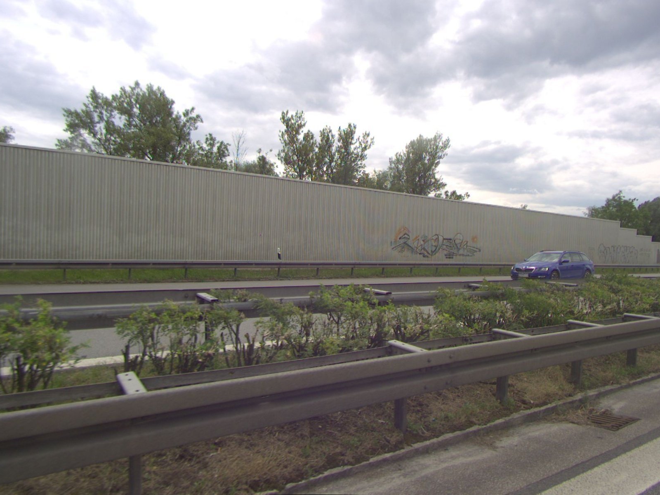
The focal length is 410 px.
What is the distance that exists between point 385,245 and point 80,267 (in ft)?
49.3

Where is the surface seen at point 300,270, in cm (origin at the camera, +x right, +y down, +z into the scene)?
(-141, 102, 1893)

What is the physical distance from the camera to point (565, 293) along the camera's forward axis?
17.5 feet

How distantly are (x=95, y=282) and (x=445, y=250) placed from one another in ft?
65.2

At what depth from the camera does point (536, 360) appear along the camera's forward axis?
145 inches

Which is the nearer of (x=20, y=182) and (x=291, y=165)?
(x=20, y=182)

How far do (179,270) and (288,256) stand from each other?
5483 mm

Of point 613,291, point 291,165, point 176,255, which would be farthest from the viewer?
point 291,165

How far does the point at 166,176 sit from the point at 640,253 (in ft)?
155

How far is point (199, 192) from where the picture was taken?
678 inches

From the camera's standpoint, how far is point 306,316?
364 centimetres

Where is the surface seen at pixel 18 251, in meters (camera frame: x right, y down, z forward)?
(-10.86, 0.12, 13.79)

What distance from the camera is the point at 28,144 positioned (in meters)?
13.8

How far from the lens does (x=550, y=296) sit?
5.53 metres

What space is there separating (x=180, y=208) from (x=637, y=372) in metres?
15.6

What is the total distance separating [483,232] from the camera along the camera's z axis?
92.6ft

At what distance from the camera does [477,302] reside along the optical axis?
195 inches

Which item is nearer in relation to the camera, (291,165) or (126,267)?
(126,267)

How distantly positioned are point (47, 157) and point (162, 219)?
4.36 m

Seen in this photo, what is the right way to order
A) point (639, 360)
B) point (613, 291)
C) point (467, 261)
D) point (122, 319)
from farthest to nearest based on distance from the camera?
point (467, 261), point (613, 291), point (639, 360), point (122, 319)

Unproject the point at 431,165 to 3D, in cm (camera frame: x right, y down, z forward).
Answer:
(1415, -1099, 5747)

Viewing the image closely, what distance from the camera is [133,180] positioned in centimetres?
1574

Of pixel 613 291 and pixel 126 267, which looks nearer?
pixel 613 291
